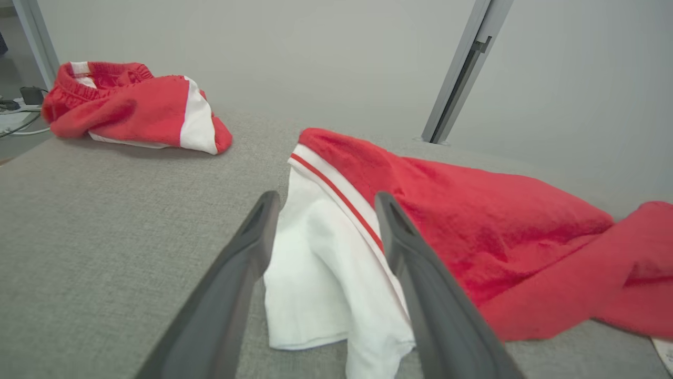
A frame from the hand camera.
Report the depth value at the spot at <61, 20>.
About 57.2 cm from the camera.
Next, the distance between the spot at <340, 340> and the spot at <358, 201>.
It comes to 9.1 cm.
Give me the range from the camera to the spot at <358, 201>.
Depth: 19.3 cm.
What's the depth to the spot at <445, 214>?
The spot at <445, 214> sits about 18.0 cm away.
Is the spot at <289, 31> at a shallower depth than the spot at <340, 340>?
nope
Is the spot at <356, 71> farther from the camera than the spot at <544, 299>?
yep
